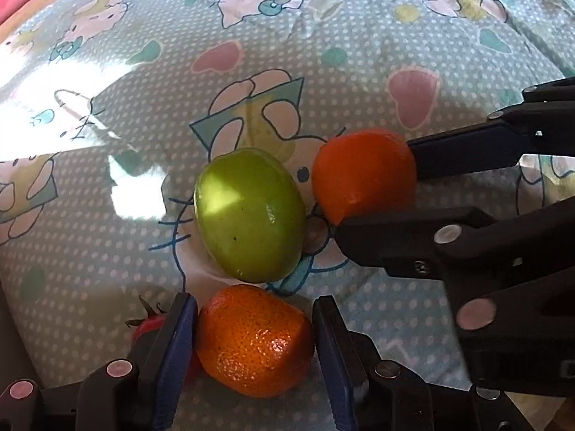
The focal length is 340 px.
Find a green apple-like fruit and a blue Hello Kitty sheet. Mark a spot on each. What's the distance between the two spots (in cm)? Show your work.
Green apple-like fruit: pixel (249, 204), depth ~ 11.9 cm
Blue Hello Kitty sheet: pixel (282, 27), depth ~ 19.7 cm
Offset in the image plane ~ 11.9 cm
Depth offset = 19.7 - 11.9 = 7.8 cm
Distance = sqrt(offset in the image plane**2 + depth offset**2) = sqrt(11.9**2 + 7.8**2) = 14.2 cm
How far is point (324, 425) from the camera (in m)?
0.103
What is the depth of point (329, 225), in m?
0.137
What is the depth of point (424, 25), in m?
0.170
